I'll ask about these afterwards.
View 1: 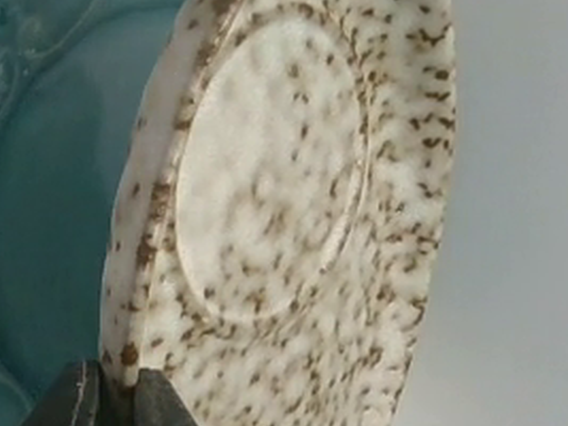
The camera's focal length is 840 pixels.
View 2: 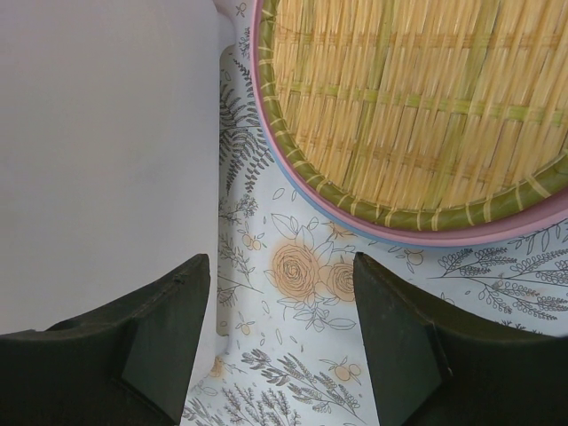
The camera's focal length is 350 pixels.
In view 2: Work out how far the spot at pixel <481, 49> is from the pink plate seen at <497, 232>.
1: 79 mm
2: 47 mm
1
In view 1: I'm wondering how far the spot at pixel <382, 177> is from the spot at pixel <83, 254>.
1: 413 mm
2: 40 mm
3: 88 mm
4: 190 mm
3
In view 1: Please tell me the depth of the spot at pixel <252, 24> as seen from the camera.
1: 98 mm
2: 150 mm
2
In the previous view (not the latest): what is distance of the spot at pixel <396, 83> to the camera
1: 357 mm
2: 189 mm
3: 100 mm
2
